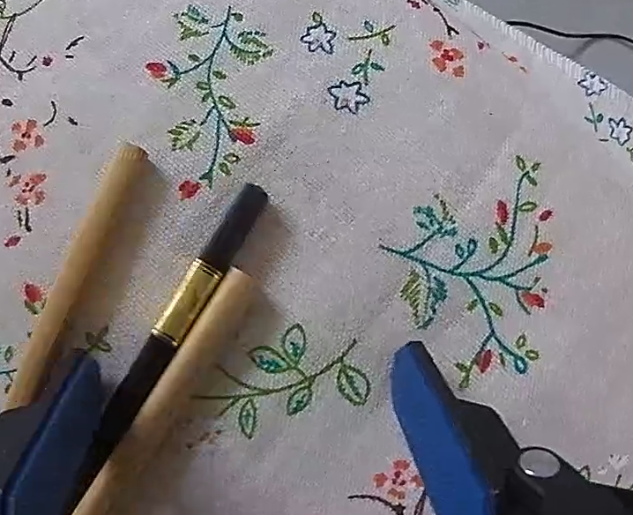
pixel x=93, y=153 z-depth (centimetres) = 13
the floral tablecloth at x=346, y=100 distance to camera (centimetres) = 13
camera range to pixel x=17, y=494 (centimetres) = 7
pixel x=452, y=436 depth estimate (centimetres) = 9
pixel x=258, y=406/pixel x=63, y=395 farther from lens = pixel x=258, y=406
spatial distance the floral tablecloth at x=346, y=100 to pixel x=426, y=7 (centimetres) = 4
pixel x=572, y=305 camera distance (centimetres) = 13
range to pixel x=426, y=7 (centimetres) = 14
